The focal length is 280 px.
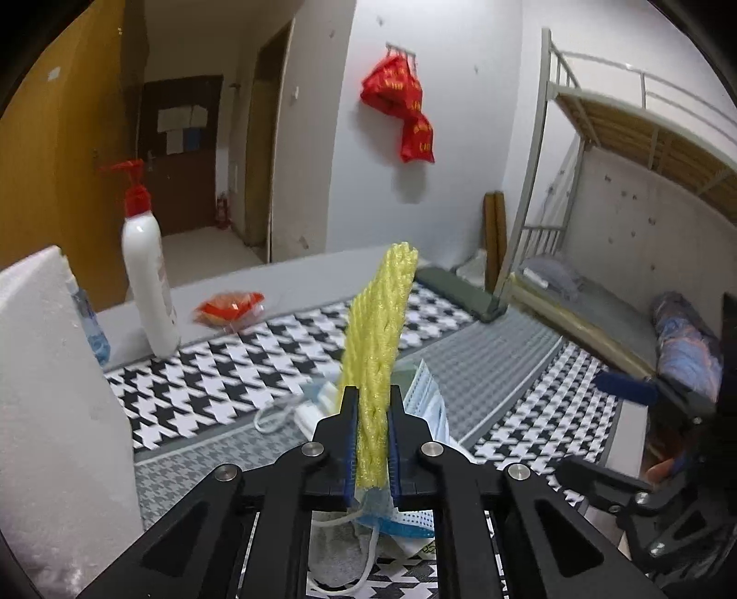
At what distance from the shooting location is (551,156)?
1.585 meters

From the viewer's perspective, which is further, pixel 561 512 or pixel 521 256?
pixel 521 256

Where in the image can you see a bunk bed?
(620,129)

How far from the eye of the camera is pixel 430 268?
0.490 meters

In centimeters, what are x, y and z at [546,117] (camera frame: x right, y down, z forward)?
(137.6, -158.6, 145.6)

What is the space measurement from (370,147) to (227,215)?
2.593 m

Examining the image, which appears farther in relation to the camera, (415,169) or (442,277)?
(415,169)

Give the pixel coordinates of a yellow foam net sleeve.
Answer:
[378, 331]

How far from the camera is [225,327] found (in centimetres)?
29.6

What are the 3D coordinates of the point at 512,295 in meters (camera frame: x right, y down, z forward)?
(0.727, -0.127, 1.319)

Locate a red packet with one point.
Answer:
[231,307]

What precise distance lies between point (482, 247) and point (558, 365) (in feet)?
7.176

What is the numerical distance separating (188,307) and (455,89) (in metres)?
1.851

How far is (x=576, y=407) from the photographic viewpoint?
248mm

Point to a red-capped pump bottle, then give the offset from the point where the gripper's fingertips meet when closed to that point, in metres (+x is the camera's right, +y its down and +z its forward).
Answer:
(148,271), offset (-0.201, -0.079, 0.065)

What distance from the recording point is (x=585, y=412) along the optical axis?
24.2 centimetres

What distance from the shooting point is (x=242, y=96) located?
6.755 ft

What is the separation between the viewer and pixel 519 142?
1.767 metres

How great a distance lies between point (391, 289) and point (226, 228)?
3660 mm

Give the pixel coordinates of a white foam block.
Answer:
(50, 390)

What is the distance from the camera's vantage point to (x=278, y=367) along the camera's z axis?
0.263 m
